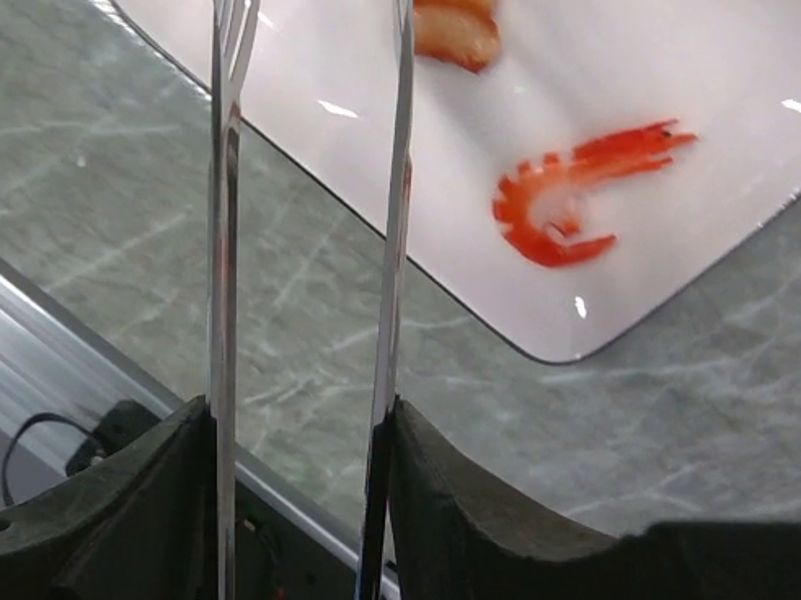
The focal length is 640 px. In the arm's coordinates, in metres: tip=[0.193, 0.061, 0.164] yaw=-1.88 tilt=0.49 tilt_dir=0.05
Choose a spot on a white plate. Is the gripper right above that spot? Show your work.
White plate: at (623, 33)
Going straight down, the gripper lands at: (379, 233)
Error right in the picture ≈ 0.086 m
Error up in the picture ≈ 0.081 m
Picture right, in the arm's axes = (cos(yaw), sin(yaw)) = (cos(-1.88), sin(-1.88)) = (-0.304, -0.953)
Picture up, in the arm's axes = (-sin(yaw), cos(yaw)) = (0.953, -0.304)
Move = error right × picture right + error up × picture up = 0.086 × (-0.304, -0.953) + 0.081 × (0.953, -0.304) = (0.051, -0.107) m
New position = tip + move = (0.193, 0.061) + (0.051, -0.107) = (0.244, -0.046) m
Distance to move = √(0.051² + (-0.107)²) = 0.119 m
Lined up (within 0.02 m)? 0.119 ≥ 0.02, so no
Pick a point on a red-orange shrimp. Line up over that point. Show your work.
Red-orange shrimp: at (535, 199)
Going straight down, the gripper lands at: (379, 233)
Error right in the picture ≈ 0.063 m
Error up in the picture ≈ 0.022 m
Picture right, in the arm's axes = (cos(yaw), sin(yaw)) = (cos(-1.88), sin(-1.88)) = (-0.304, -0.953)
Picture up, in the arm's axes = (-sin(yaw), cos(yaw)) = (0.953, -0.304)
Move = error right × picture right + error up × picture up = 0.063 × (-0.304, -0.953) + 0.022 × (0.953, -0.304) = (0.002, -0.067) m
New position = tip + move = (0.193, 0.061) + (0.002, -0.067) = (0.195, -0.006) m
Distance to move = √(0.002² + (-0.067)²) = 0.067 m
Lined up already (within 0.02 m)? 0.067 ≥ 0.02, so no
